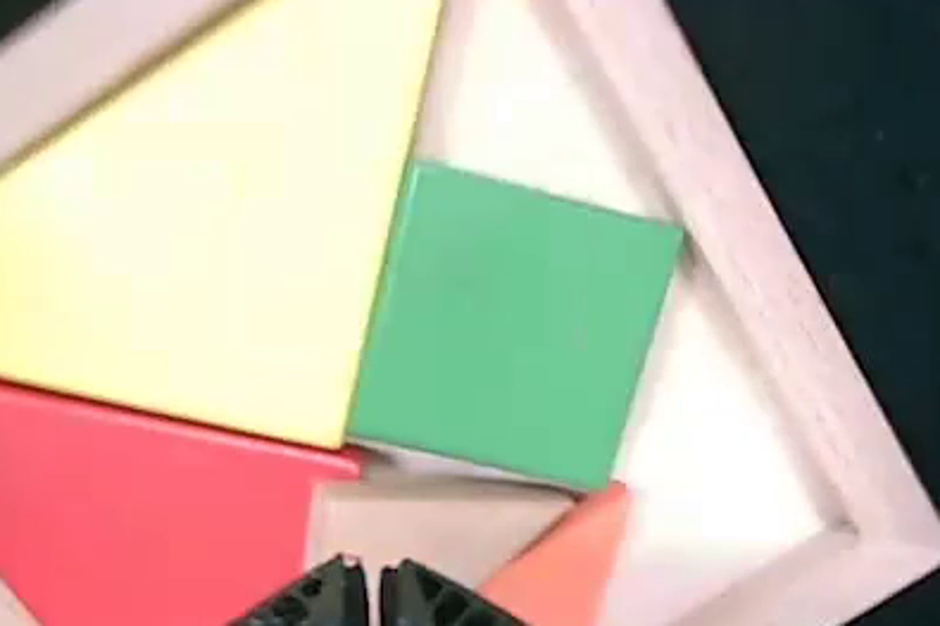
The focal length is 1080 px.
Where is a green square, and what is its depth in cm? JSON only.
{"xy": [510, 322], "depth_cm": 14.1}
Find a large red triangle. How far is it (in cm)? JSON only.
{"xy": [72, 522], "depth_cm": 14.5}
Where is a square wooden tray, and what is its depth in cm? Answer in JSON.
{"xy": [781, 322], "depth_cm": 14.5}
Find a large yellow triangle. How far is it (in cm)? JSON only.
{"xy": [191, 227], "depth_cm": 13.8}
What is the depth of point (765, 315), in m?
0.145
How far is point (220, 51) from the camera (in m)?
0.133
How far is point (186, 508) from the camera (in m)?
0.145
